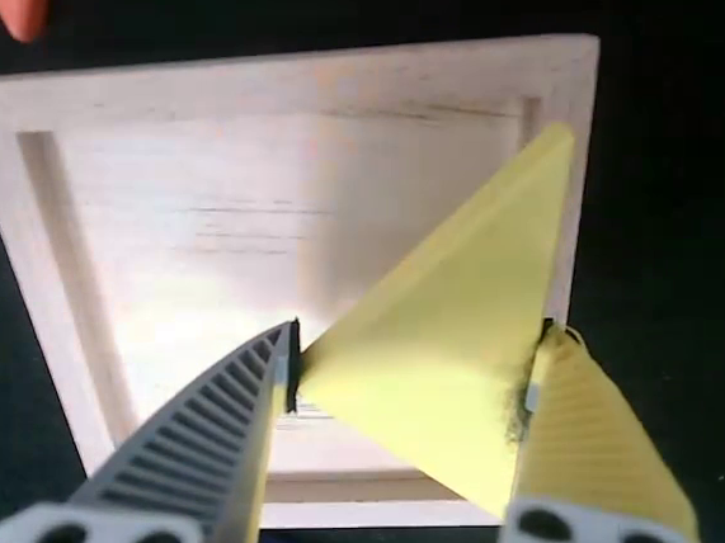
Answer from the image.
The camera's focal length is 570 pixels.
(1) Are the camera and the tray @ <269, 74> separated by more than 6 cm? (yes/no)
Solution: yes
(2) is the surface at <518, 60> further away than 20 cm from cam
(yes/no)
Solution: no
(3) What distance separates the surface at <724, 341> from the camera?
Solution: 14.3 cm
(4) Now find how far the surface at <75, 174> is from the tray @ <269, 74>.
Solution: 5.3 cm
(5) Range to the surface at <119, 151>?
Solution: 13.0 cm
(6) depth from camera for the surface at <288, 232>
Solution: 13.8 cm
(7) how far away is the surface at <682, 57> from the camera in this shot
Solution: 11.6 cm
